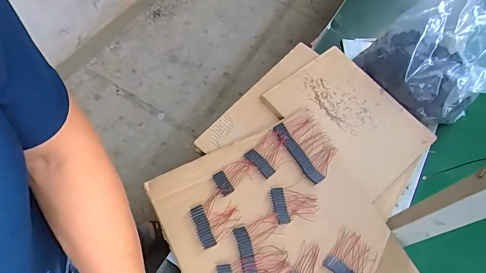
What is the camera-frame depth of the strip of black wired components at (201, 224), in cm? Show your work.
Opposite edges: (195, 206), (210, 247)
Actual span across the view ≈ 7.1 cm
Span in the image = √((210 − 195)² + (247 − 206)²) = 44 px
Focal length ≈ 350 px
Distance from the camera = focal length × actual span / span in the image = 350 × 7.1 / 44 = 56.5 cm
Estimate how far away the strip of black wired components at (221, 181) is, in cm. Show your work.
Opposite edges: (216, 172), (229, 194)
Actual span across the view ≈ 4.4 cm
Span in the image = √((229 − 216)² + (194 − 172)²) = 26 px
Distance from the camera = focal length × actual span / span in the image = 350 × 4.4 / 26 = 59.2 cm
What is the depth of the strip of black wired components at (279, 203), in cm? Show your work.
Opposite edges: (275, 187), (284, 223)
Actual span across the view ≈ 6.3 cm
Span in the image = √((284 − 275)² + (223 − 187)²) = 37 px
Distance from the camera = focal length × actual span / span in the image = 350 × 6.3 / 37 = 59.6 cm
